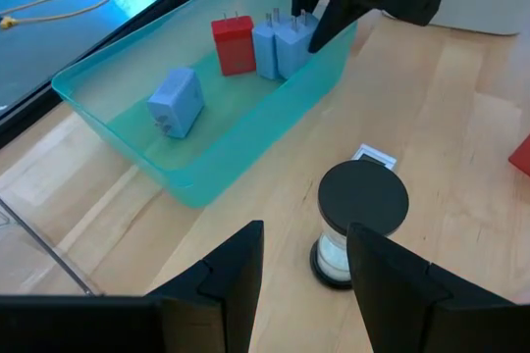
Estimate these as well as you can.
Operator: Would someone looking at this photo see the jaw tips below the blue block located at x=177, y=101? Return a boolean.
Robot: True.
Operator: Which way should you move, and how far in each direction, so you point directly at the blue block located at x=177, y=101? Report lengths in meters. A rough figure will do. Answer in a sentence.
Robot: Relative to where the gripper currently aims, the blue block located at x=177, y=101 lies 0.10 metres to the left and 0.02 metres up.
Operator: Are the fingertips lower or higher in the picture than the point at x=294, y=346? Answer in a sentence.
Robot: In the picture, the fingertips appear higher than the point at x=294, y=346.
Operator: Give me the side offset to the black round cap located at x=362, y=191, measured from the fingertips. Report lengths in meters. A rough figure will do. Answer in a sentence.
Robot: Lining my fingers up with the black round cap located at x=362, y=191 takes a sideways move of 0.04 metres to the right.
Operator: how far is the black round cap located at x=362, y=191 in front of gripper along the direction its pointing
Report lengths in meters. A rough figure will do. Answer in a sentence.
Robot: The forward distance from the fingertips along the gripper's pointing direction to the black round cap located at x=362, y=191 is 0.06 metres.
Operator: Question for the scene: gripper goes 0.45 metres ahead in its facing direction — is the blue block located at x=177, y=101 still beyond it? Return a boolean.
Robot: False
